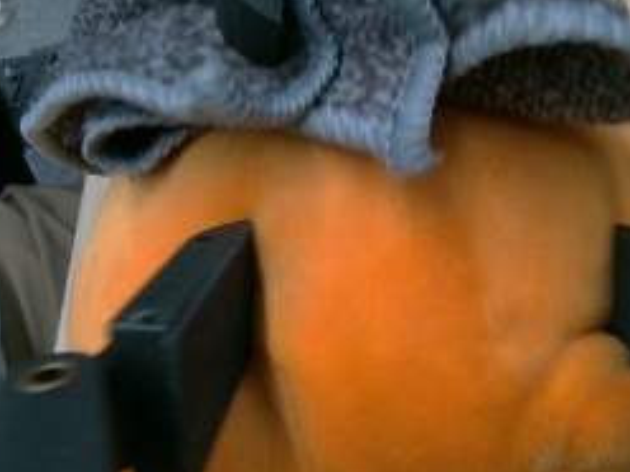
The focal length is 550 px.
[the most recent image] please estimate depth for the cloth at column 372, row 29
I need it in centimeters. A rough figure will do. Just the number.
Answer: 9
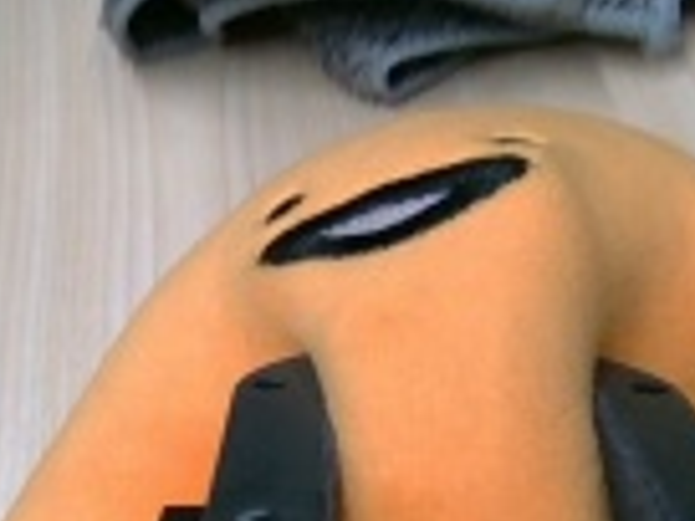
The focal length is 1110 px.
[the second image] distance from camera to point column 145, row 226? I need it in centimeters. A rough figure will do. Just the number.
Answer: 25
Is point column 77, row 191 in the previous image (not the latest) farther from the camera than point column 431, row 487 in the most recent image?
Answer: yes
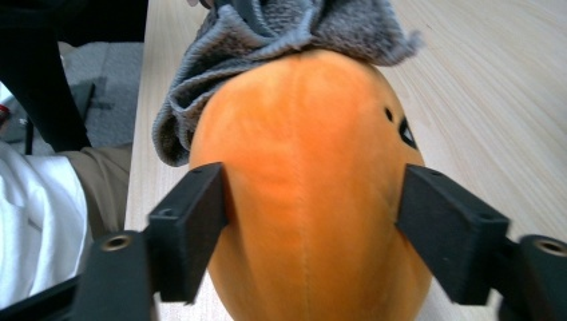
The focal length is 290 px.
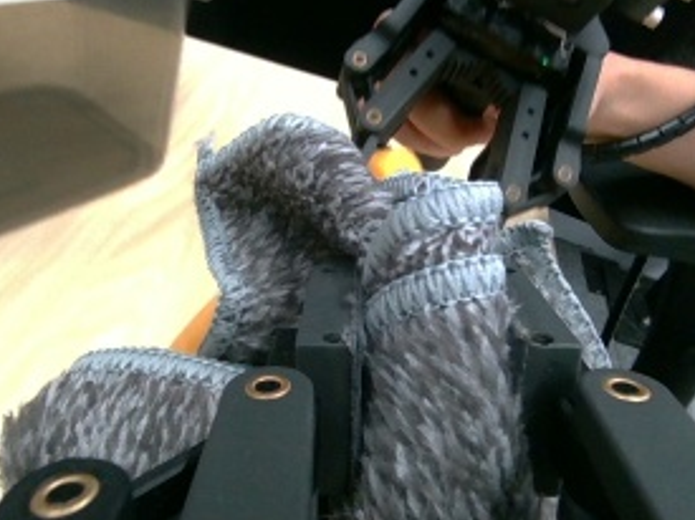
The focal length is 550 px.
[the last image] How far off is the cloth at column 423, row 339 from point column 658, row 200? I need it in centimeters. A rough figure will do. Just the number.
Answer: 34
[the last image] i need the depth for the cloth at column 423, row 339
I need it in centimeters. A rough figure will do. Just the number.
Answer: 8
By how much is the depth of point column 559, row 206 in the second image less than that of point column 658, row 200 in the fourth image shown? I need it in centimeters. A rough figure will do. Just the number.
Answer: 24
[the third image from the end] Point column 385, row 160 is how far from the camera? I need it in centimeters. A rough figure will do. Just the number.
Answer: 13
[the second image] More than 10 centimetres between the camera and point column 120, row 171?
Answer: yes
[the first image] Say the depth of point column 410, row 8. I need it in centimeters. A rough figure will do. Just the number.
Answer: 8
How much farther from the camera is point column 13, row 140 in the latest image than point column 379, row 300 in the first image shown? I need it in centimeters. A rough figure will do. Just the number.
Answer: 16
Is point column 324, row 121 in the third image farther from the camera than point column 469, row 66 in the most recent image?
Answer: no
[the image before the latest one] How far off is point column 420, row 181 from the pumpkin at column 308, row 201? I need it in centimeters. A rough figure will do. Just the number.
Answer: 3
